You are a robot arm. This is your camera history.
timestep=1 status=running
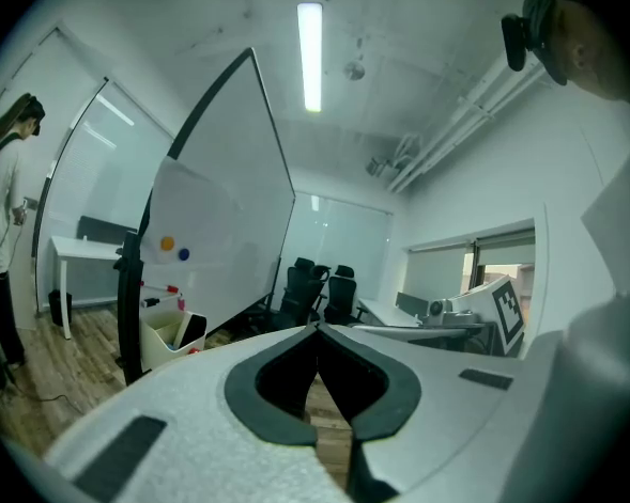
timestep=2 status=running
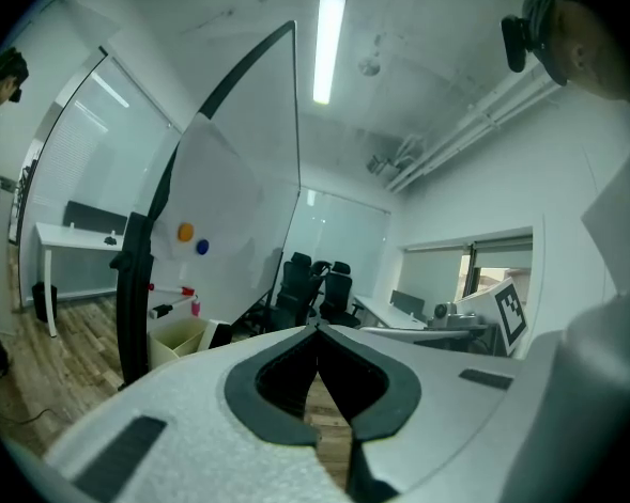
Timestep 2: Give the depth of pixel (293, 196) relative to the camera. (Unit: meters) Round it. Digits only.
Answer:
1.2
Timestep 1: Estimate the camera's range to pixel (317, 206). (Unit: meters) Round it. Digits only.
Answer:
2.9
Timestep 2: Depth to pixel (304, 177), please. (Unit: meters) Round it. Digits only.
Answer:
2.8
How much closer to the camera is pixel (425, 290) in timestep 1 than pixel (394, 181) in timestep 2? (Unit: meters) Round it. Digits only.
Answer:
0.6
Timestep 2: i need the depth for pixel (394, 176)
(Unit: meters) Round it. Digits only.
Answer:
2.7
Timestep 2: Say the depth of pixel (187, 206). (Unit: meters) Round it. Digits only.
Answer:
0.2
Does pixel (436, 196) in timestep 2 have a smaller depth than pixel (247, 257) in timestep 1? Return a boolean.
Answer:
false
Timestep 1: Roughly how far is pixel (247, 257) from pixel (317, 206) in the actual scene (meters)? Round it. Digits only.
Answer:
2.3
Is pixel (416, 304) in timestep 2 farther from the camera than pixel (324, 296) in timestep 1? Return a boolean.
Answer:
false
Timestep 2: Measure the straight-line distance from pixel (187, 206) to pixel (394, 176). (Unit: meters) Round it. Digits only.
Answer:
3.3
